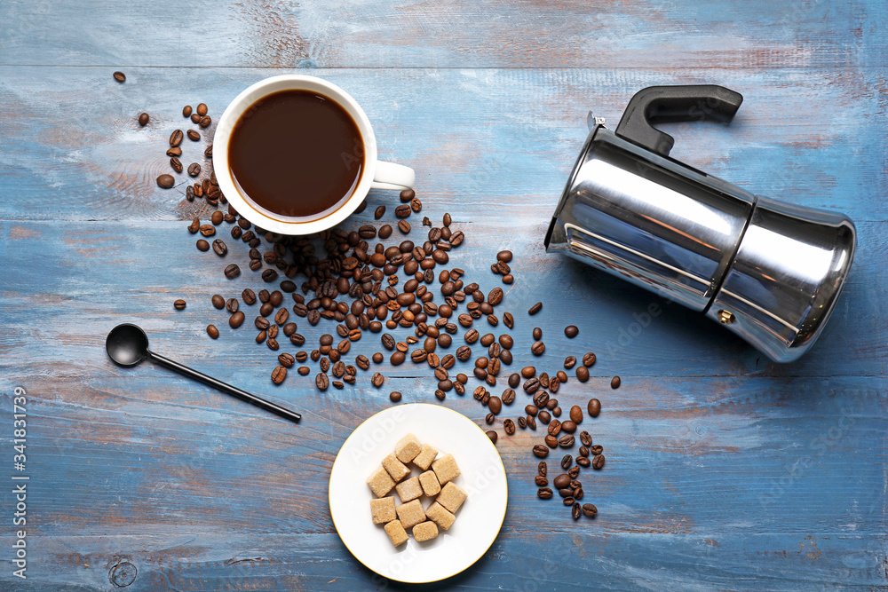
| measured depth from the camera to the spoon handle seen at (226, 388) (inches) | 19.6 |
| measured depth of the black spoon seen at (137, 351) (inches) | 19.7 |
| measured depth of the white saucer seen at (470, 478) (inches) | 19.2 |
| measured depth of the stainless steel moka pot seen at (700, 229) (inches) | 17.8 |
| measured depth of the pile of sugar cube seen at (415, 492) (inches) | 19.1 |
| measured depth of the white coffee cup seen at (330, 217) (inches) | 17.9 |
